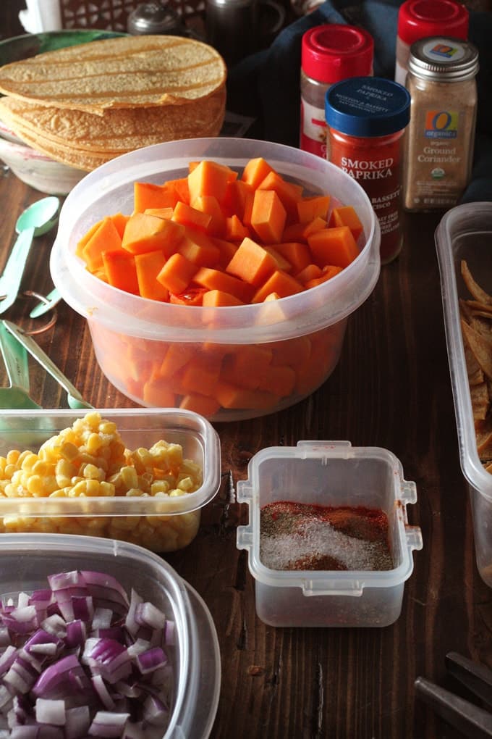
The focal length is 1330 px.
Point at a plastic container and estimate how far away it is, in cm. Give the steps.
Pixel: (212, 329)
Endpoints: (50, 260), (346, 320)
Size in pixels = √((346 - 50)² + (320 - 260)²) = 302 px
Real size ≈ 16.1 cm
Depth = focal length · real size / size in pixels = 1330 · 16.1 / 302 = 70.9 cm
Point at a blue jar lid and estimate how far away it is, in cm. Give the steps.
Pixel: (367, 106)
Endpoints: (325, 106), (409, 107)
Size in pixels = √((409 - 325)² + (107 - 106)²) = 84 px
Real size ≈ 4.9 cm
Depth = focal length · real size / size in pixels = 1330 · 4.9 / 84 = 77.6 cm
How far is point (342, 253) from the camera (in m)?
0.722
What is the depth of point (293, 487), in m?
0.671
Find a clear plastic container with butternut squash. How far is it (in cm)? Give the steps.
Pixel: (217, 272)
Endpoints: (53, 274), (378, 272)
Size in pixels = √((378 - 53)² + (274 - 272)²) = 325 px
Real size ≈ 17.4 cm
Depth = focal length · real size / size in pixels = 1330 · 17.4 / 325 = 71.2 cm
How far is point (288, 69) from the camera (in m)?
0.920
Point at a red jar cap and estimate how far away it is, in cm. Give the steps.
Pixel: (336, 52)
Endpoints: (301, 53), (373, 51)
Size in pixels = √((373 - 301)² + (53 - 51)²) = 72 px
Real size ≈ 4.5 cm
Depth = focal length · real size / size in pixels = 1330 · 4.5 / 72 = 83.1 cm
